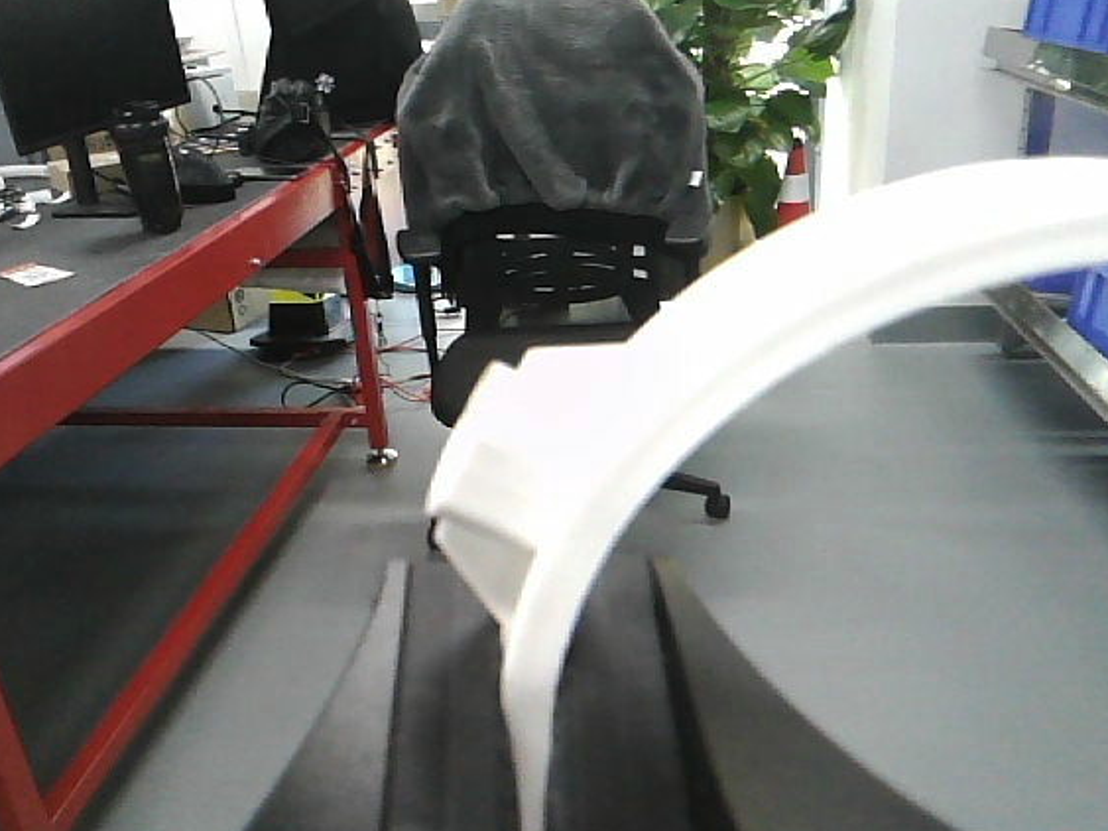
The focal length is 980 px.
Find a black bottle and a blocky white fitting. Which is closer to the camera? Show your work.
Black bottle: at (144, 162), depth ≈ 153.3 cm
Blocky white fitting: at (508, 477), depth ≈ 8.9 cm
Comparison: 8.9 < 153.3
Closer: blocky white fitting
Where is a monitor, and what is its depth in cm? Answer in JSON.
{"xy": [75, 14], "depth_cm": 160.1}
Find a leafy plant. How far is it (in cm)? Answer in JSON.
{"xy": [744, 4], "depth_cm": 261.6}
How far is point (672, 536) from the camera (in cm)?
196.9
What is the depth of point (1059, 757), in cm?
140.9
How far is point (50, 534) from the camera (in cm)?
218.9
